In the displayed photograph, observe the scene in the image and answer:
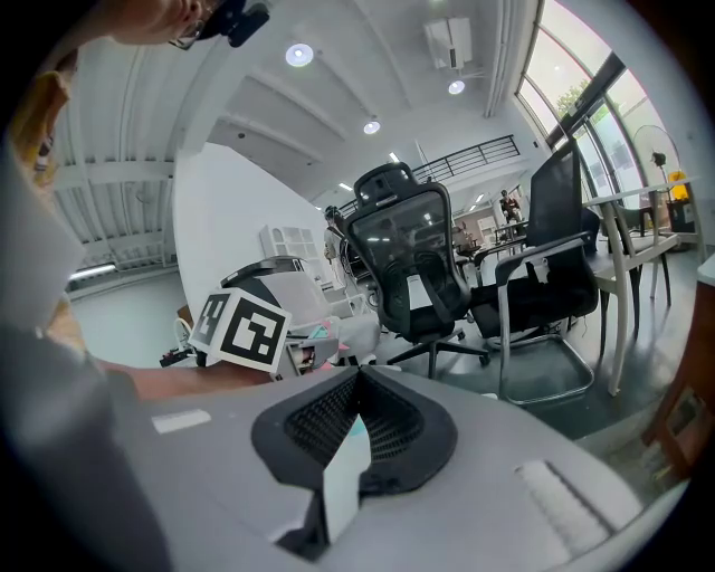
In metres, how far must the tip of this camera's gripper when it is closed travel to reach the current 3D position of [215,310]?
0.139

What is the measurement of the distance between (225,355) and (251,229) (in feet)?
9.247

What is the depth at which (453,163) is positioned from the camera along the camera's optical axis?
4.136 meters

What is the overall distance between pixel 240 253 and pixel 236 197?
0.978 meters

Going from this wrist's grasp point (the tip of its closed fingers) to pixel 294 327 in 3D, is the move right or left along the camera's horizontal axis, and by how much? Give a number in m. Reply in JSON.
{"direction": "left", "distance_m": 0.320}

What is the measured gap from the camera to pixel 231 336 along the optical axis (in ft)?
0.400

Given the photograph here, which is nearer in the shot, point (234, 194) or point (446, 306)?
point (446, 306)

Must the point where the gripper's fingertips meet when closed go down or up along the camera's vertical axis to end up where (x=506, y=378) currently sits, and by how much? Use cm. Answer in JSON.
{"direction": "down", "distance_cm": 29.3}

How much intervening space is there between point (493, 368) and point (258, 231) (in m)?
3.151

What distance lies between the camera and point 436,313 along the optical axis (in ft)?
2.344

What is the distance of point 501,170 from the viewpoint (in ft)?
10.737

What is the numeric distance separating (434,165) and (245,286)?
605.0 cm

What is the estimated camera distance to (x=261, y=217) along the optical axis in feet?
8.161

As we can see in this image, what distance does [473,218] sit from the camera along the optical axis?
5.471 m

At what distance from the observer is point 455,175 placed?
3.993 meters

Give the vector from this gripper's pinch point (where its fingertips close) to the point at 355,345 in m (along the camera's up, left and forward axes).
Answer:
(-0.233, 0.016, 0.643)

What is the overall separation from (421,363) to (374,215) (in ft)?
3.230

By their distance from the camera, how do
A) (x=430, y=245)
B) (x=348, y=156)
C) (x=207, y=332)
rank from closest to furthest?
(x=207, y=332) → (x=430, y=245) → (x=348, y=156)

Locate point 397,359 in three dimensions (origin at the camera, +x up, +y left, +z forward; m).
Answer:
(-0.510, -0.246, 1.070)

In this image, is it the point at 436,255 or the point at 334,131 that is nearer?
the point at 436,255

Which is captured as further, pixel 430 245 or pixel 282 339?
pixel 430 245

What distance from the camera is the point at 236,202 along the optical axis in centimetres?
209.8

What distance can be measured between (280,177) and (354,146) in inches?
115.40

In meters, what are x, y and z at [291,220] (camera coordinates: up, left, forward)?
(1.228, 1.352, 3.020)

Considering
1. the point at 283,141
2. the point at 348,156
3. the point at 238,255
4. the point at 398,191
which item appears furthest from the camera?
the point at 348,156

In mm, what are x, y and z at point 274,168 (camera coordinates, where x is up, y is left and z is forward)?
(4175, 3114, 4979)

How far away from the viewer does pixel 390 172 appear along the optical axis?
0.648 metres
